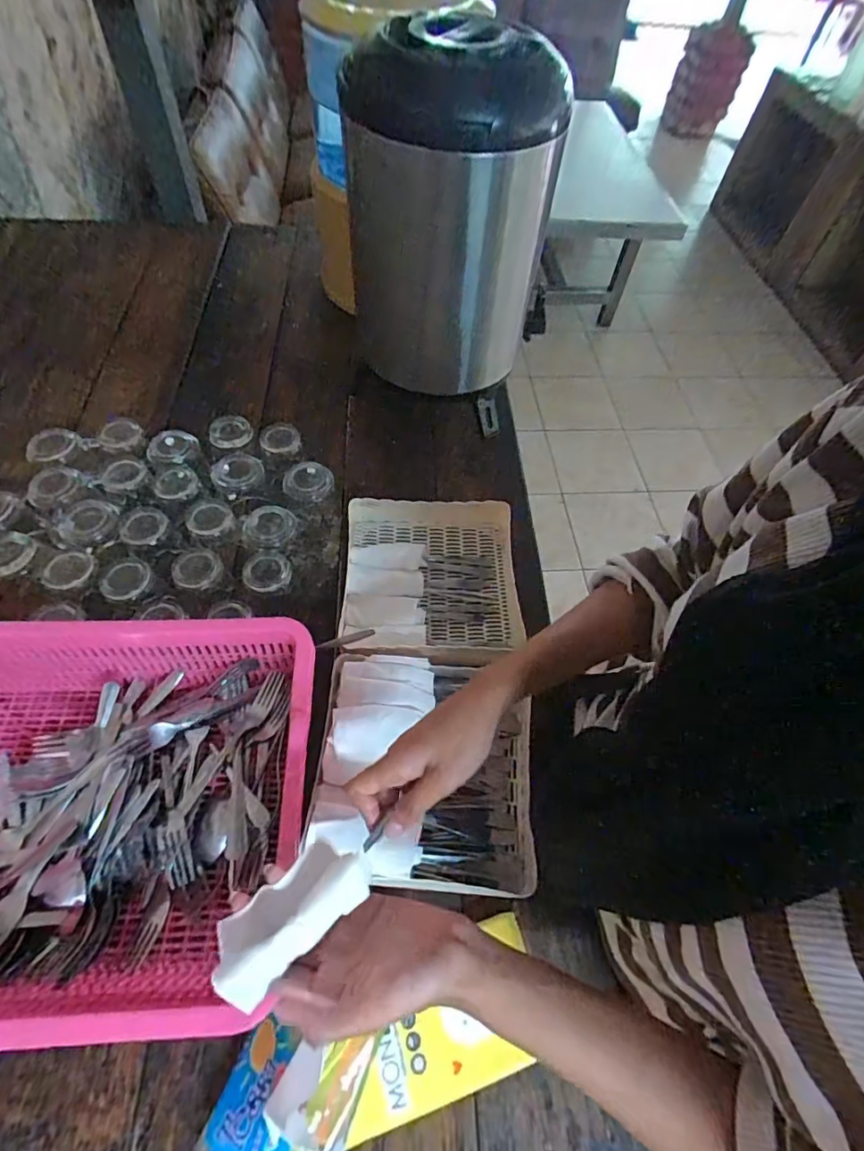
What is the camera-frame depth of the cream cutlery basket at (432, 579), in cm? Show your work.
Edges: (338, 624), (524, 624)
Real size across the line of sight ≈ 23.3 cm
Apparent size = 524 − 338 = 186 px
Focal length ≈ 520 px
Distance = focal length × real size ÷ apparent size = 520 × 23.3 ÷ 186 = 65.1 cm
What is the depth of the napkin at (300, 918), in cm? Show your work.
Edges: (215, 994), (362, 848)
Real size across the line of sight ≈ 12.2 cm
Apparent size = √((362 − 215)² + (994 − 848)²) = 207 px
Distance = focal length × real size ÷ apparent size = 520 × 12.2 ÷ 207 = 30.6 cm
